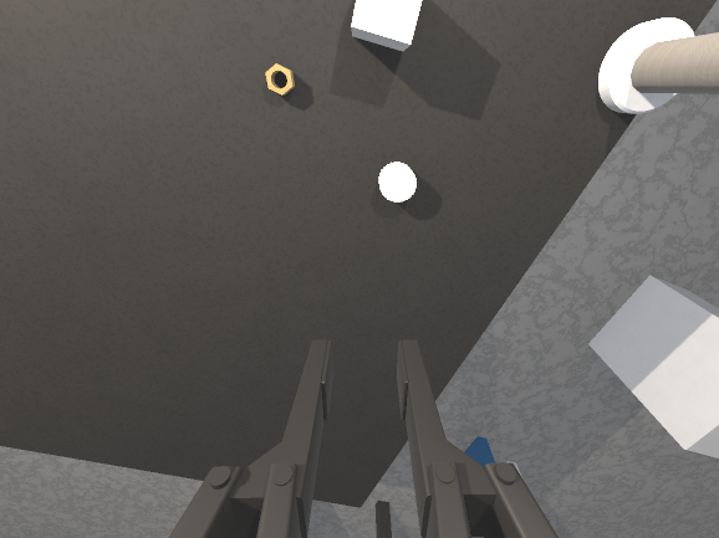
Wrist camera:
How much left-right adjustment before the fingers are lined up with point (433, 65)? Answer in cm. 7 centimetres right.
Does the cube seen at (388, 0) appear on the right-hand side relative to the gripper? Yep.
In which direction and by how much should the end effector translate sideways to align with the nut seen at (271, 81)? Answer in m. 0.10 metres left.
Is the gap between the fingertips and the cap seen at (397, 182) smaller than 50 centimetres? Yep.
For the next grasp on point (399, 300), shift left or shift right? Right.
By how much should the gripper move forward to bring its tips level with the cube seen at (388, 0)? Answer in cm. 23 centimetres.
